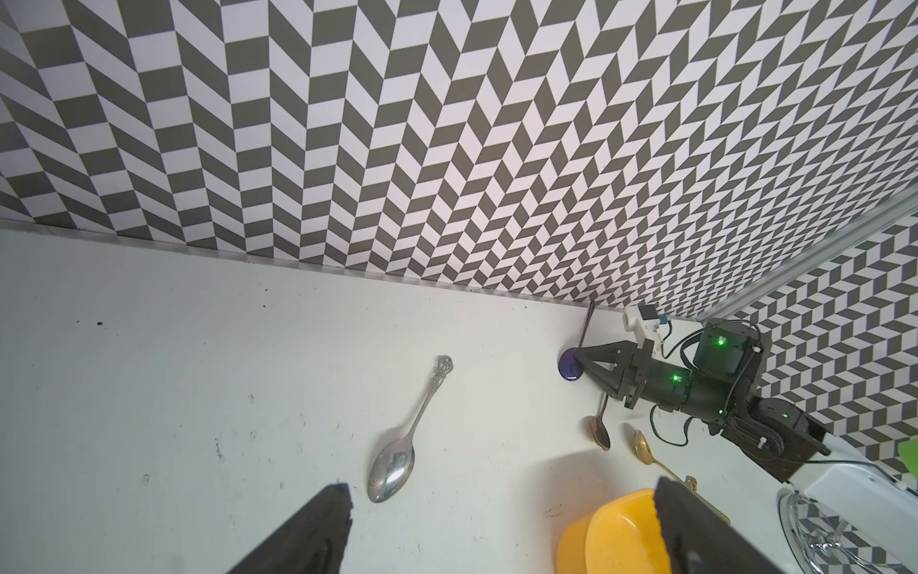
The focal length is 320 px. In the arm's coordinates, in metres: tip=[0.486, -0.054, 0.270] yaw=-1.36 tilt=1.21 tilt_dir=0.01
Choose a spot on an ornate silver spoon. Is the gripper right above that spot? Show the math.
Ornate silver spoon: at (412, 438)
Spot straight below the gripper: (346, 556)
Gap right in the image: about 0.042 m
Gap up in the image: about 0.095 m
Image right, in the arm's axes = (cos(yaw), sin(yaw)) = (cos(-1.36), sin(-1.36)) = (0.209, -0.978)
Image up, in the arm's axes = (-sin(yaw), cos(yaw)) = (0.978, 0.209)
Move = gap right * image right + gap up * image up = 0.042 * (0.209, -0.978) + 0.095 * (0.978, 0.209) = (0.102, -0.021) m
Goal = tip + move = (0.486, -0.054) + (0.102, -0.021) = (0.588, -0.075) m
Distance to move = sqrt(0.102^2 + (-0.021)^2) = 0.104 m
Lined up (within 0.02 m)? 0.104 >= 0.02, so no
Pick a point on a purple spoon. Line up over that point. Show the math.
Purple spoon: at (568, 367)
Spot straight below the gripper: (346, 556)
Gap right in the image: about 0.270 m
Gap up in the image: about 0.233 m
Image right, in the arm's axes = (cos(yaw), sin(yaw)) = (cos(-1.36), sin(-1.36)) = (0.209, -0.978)
Image up, in the arm's axes = (-sin(yaw), cos(yaw)) = (0.978, 0.209)
Move = gap right * image right + gap up * image up = 0.270 * (0.209, -0.978) + 0.233 * (0.978, 0.209) = (0.284, -0.215) m
Goal = tip + move = (0.486, -0.054) + (0.284, -0.215) = (0.770, -0.269) m
Distance to move = sqrt(0.284^2 + (-0.215)^2) = 0.356 m
Lined up before moving (within 0.02 m)? 0.356 >= 0.02, so no
